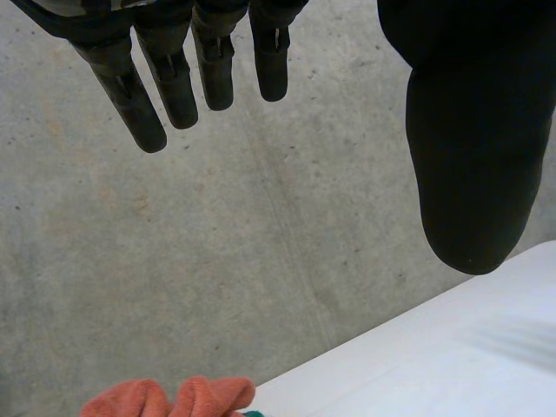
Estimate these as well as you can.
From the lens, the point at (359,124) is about 777 millimetres away.
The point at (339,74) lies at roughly 778 millimetres from the camera.
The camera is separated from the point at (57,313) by 592 millimetres.
